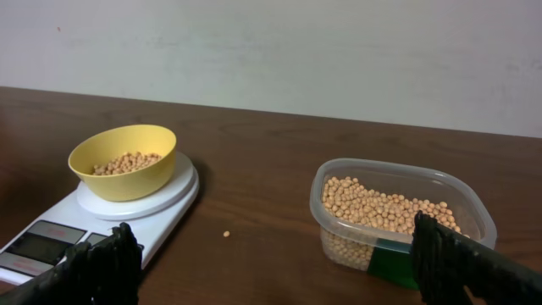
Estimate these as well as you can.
[request] Give me the side offset to the scale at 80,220, measured from the fingertips. Measure in centimeters. Round it.
[reply] The lateral move that lines the hand up with the scale is 21 cm to the left.
[request] Compute the lateral displacement of the pale-yellow bowl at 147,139 from the center of the fingertips. Measure in centimeters. Round it.
[reply] Centering the tool tip on the pale-yellow bowl calls for a sideways translation of 17 cm to the left.
[request] Would the hand remain short of the pale-yellow bowl following a 12 cm forward move along its axis?
[reply] Yes.
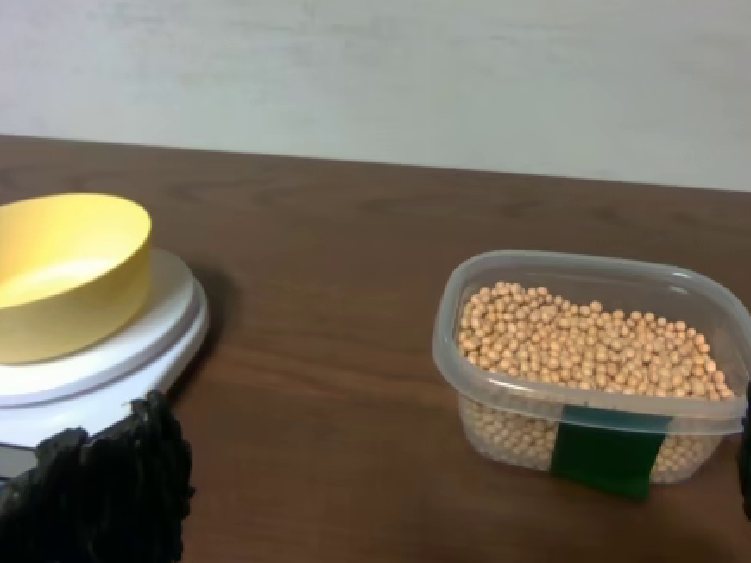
[request] Give me the side offset to the bowl at 28,275, measured from the fingertips. Measure in centimeters. Round it.
[reply] The lateral move that lines the hand up with the bowl at 28,275 is 26 cm to the left.
[request] Compute the lateral displacement of the green label from the center of the fingertips. Measure in centimeters. Round it.
[reply] Centering the tool tip on the green label calls for a sideways translation of 7 cm to the right.
[request] Would the hand remain short of the bowl at 28,275 following a 50 cm forward move along its axis?
[reply] No.
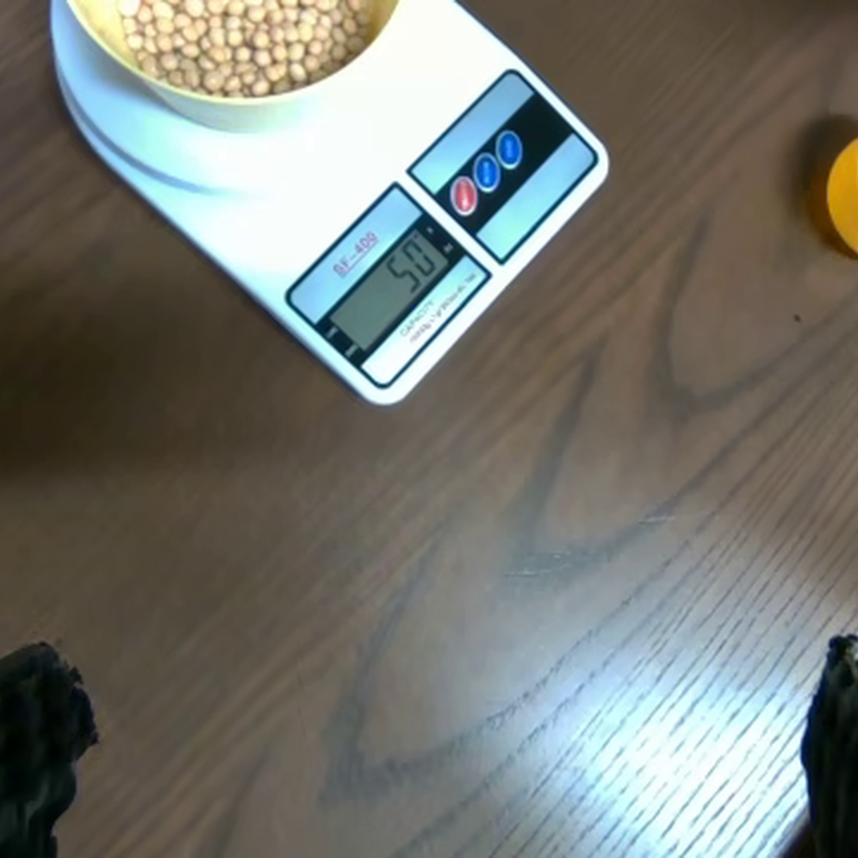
[request] Give me the side offset to the kitchen scale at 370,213, measured from the fingertips. Measure in centimeters. Round it.
[reply] The lateral move that lines the hand up with the kitchen scale is 3 cm to the left.
[request] Would the hand remain short of the kitchen scale following a 20 cm forward move along its axis?
[reply] Yes.
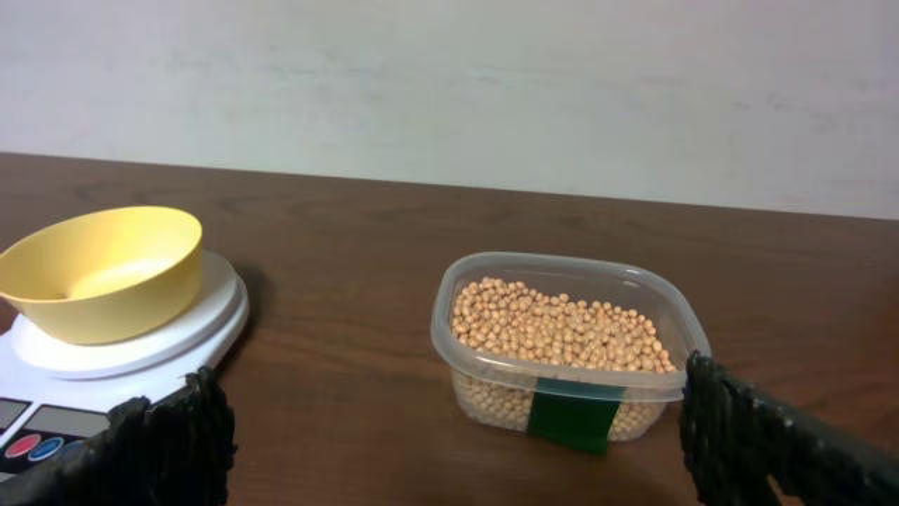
[request] Give me the side offset to the yellow scoop, measured from the fingertips. Measure in centimeters. Round it.
[reply] The lateral move that lines the hand up with the yellow scoop is 26 cm to the left.
[request] Would the hand remain short of the green label following a 20 cm forward move along its axis?
[reply] No.
